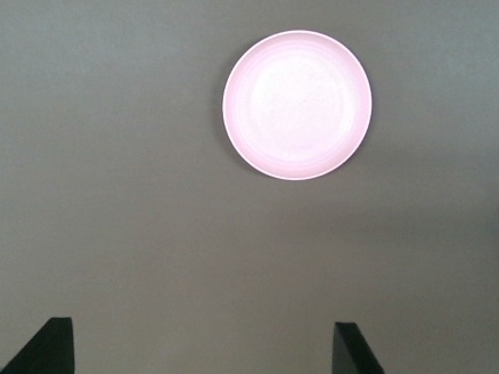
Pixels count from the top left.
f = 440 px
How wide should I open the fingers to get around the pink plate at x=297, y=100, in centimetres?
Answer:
19.6 centimetres
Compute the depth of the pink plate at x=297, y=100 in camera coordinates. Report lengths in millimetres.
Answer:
606 millimetres
